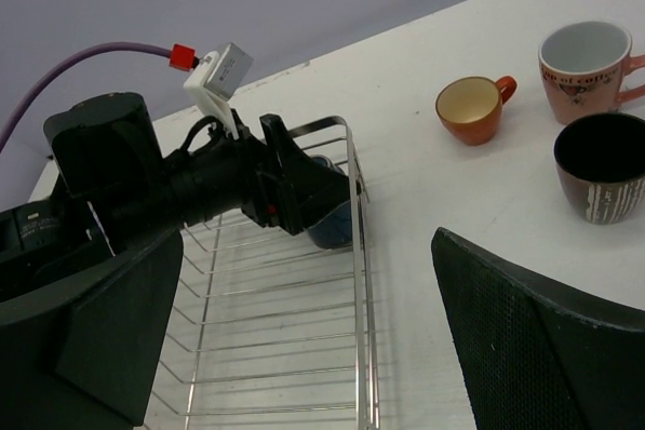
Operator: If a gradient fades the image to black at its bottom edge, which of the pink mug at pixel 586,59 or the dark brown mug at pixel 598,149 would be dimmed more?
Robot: The dark brown mug
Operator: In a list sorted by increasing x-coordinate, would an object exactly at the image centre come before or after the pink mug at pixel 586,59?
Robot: Before
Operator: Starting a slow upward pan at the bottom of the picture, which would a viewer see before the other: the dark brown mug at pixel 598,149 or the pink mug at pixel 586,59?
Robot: The dark brown mug
